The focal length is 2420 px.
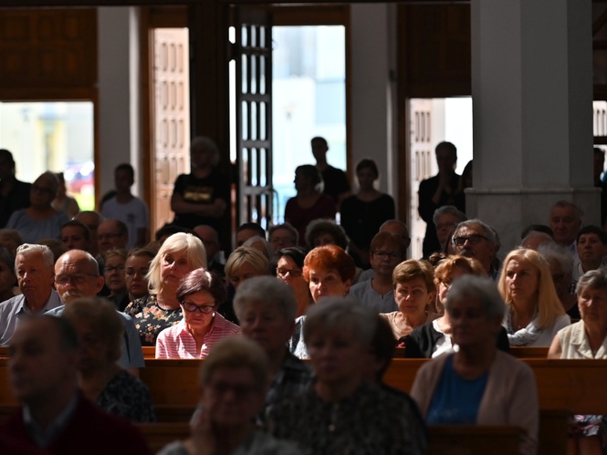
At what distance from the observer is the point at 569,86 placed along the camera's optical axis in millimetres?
17664

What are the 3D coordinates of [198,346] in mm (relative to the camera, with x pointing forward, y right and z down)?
(12195, -530, 604)

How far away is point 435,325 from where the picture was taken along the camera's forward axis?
37.1ft

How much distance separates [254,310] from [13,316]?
5137mm

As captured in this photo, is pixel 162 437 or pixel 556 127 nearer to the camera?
pixel 162 437

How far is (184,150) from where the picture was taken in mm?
31235

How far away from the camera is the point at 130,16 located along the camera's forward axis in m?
29.0

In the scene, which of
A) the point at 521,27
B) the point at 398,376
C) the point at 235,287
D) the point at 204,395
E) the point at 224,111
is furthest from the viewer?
the point at 224,111

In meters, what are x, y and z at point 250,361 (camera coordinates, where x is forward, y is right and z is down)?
(6.82, -0.15, 0.38)

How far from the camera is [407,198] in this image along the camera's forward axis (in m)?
28.5

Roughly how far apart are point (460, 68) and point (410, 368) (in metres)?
17.6

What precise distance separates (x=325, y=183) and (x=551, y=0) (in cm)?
778

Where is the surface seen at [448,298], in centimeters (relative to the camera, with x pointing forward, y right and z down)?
(851, 51, 25)

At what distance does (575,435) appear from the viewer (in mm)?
11383

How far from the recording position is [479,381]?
8462mm

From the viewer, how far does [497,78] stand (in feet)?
58.6

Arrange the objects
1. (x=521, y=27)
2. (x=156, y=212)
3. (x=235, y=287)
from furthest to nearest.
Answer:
(x=156, y=212) > (x=521, y=27) > (x=235, y=287)

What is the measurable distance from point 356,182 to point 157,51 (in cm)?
317

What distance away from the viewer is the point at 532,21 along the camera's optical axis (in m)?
17.6

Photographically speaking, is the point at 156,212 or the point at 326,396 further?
the point at 156,212

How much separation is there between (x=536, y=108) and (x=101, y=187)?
1210 centimetres

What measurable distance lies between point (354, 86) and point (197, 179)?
823cm

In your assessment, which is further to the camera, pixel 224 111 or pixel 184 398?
pixel 224 111
